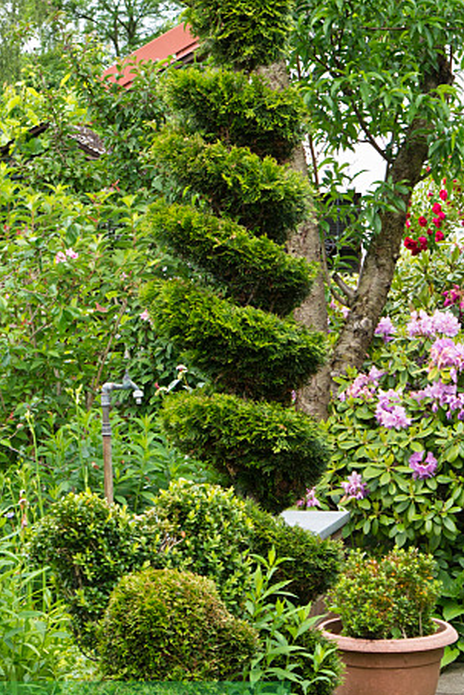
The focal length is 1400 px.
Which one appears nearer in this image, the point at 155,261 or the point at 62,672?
the point at 62,672

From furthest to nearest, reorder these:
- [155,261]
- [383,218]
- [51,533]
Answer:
[383,218] → [155,261] → [51,533]

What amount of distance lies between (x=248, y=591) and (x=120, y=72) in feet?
17.7

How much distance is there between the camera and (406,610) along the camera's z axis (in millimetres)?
5148

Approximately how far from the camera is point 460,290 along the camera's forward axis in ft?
27.7

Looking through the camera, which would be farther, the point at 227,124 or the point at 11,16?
the point at 11,16

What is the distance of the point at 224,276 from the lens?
16.3 ft

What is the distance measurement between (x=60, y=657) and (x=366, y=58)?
486cm

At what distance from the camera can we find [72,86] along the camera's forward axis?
8.59 m

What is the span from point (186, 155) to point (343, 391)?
9.47ft

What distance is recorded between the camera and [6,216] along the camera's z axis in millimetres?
7923

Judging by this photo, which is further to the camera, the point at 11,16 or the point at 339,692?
the point at 11,16

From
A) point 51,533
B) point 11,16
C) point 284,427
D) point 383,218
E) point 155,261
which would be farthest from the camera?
point 11,16

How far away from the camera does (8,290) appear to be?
6.90m

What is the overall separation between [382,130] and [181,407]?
12.4 ft

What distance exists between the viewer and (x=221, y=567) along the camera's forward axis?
3734mm

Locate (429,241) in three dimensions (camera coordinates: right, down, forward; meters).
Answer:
(1.31, -0.70, 9.39)

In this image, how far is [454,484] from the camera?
6957 millimetres

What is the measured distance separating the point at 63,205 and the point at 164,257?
1.28 m

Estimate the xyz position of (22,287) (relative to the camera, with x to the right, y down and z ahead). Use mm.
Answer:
(-1044, -299, 6984)

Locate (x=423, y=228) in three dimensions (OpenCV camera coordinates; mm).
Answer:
(1263, -779, 9354)

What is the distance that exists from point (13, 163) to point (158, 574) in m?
5.83

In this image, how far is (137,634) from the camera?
10.5ft
